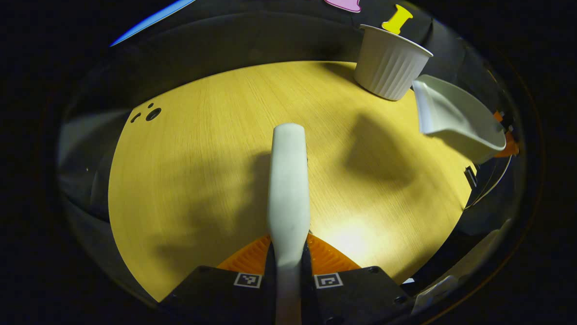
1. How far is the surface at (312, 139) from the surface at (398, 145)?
around 191mm
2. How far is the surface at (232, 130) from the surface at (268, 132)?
around 64mm
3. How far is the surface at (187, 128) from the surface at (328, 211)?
around 296mm
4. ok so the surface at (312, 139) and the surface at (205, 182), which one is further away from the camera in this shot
the surface at (312, 139)
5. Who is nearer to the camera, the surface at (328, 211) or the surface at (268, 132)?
the surface at (328, 211)
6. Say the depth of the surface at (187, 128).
around 250mm
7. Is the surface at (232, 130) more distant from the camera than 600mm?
nope
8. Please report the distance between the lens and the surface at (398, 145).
around 263mm
